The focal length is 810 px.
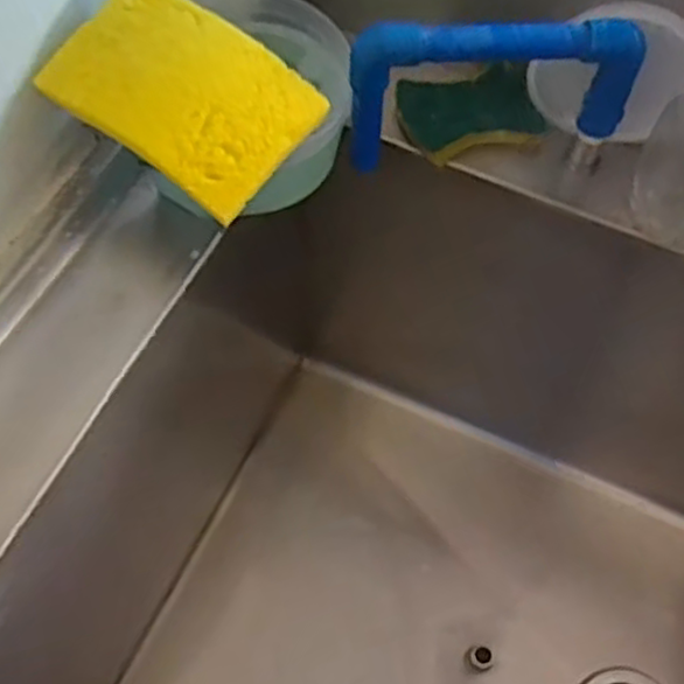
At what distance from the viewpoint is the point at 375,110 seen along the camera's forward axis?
522 millimetres

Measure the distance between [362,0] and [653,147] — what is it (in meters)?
0.238

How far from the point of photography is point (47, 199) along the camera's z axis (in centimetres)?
53.6

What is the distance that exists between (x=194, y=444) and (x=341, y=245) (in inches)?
10.87

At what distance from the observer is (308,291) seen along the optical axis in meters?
0.911

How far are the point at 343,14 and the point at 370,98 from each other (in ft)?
0.457

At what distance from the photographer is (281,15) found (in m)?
0.559

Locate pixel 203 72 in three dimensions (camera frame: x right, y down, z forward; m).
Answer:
(-0.079, -0.154, 0.467)

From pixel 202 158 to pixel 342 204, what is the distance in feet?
1.524

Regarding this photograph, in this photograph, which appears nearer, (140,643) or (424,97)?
(424,97)

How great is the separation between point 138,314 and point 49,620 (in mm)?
329

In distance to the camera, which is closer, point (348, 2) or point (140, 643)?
point (348, 2)

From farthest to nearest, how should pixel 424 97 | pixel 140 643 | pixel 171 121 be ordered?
1. pixel 140 643
2. pixel 424 97
3. pixel 171 121

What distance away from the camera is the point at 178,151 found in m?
0.457

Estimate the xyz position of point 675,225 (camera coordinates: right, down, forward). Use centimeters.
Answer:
(22.7, -7.9, 55.0)

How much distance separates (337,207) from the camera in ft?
2.992

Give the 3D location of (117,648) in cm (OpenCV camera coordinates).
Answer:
(-21.0, 28.6, 75.8)

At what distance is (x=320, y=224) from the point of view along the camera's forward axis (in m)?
0.906

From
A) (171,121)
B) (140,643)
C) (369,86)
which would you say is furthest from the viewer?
(140,643)

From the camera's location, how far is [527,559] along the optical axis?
2.814 ft

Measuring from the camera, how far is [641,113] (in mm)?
550

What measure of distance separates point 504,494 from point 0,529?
57.1 cm

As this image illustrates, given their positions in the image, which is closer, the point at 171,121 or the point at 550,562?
the point at 171,121
